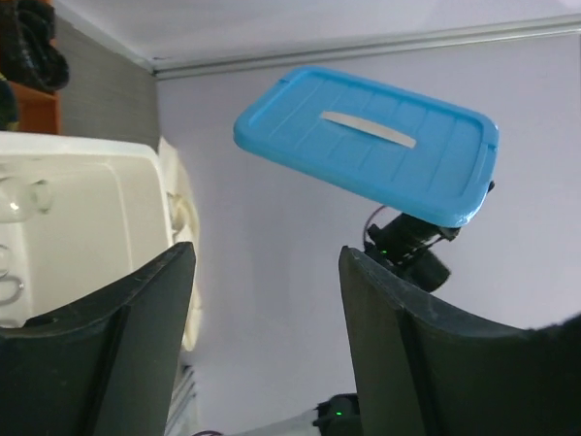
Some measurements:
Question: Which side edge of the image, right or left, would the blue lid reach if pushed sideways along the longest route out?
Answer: left

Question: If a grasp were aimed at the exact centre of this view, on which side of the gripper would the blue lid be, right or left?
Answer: right

